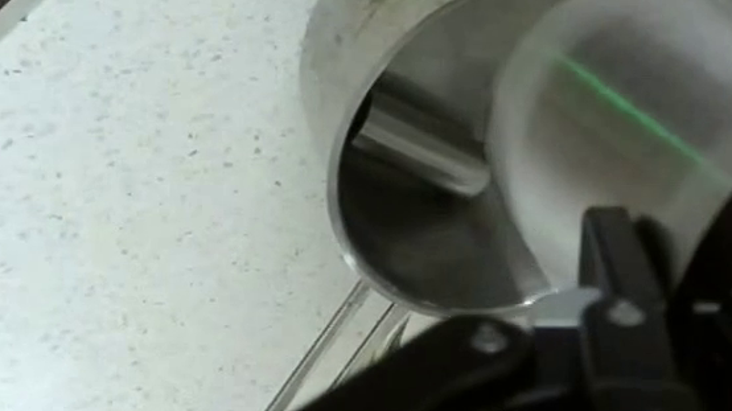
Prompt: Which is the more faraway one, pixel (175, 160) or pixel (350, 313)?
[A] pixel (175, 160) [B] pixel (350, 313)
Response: [B]

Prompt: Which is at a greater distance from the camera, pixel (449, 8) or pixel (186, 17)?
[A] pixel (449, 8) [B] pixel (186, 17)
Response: [B]

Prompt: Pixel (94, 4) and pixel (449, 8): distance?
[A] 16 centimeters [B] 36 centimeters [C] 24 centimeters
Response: [A]

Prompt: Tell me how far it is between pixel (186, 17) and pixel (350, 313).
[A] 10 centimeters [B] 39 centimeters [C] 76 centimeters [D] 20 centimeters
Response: [D]

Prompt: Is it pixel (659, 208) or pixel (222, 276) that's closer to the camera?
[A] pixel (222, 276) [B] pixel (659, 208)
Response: [B]

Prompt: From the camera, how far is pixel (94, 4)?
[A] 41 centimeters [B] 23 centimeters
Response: [A]

